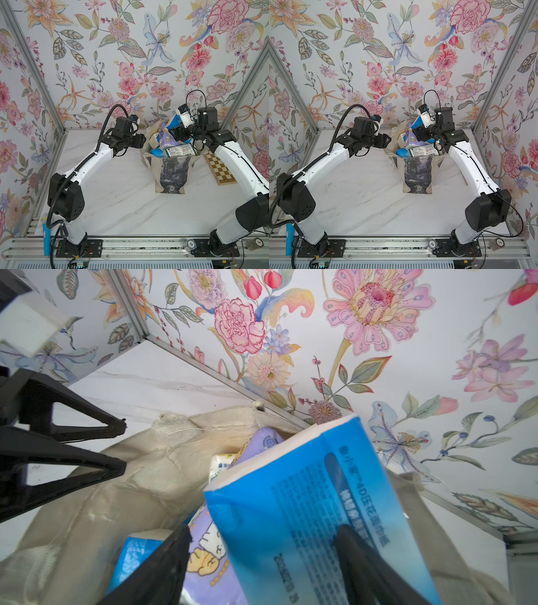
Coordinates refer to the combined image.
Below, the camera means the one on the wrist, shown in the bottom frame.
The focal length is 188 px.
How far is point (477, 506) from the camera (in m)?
0.426
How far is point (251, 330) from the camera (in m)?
0.457
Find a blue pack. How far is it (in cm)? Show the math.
Location: (291, 502)
Opposite edges: (236, 575), (400, 505)
Size in the image = √((400 − 236)² + (575 − 505)²) = 178 px
Physical size ≈ 8.2 cm
Distance = focal length × physical size ÷ size in the image = 188 × 8.2 ÷ 178 = 8.7 cm
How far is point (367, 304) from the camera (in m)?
0.301
